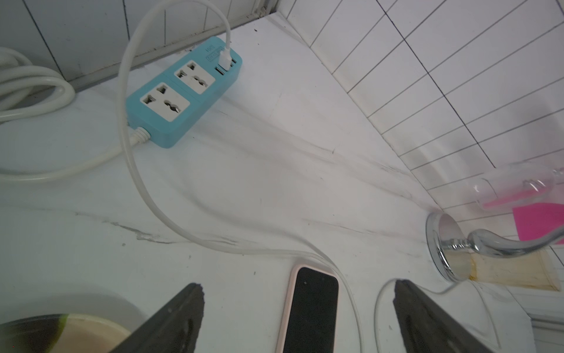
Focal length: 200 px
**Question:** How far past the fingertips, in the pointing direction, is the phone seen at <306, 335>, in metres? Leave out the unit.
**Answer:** 0.064

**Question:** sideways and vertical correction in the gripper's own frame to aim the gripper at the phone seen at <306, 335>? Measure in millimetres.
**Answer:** 19 to the right / 168 down

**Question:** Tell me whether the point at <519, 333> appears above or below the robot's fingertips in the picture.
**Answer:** below

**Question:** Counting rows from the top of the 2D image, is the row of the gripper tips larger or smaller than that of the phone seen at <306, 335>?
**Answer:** smaller

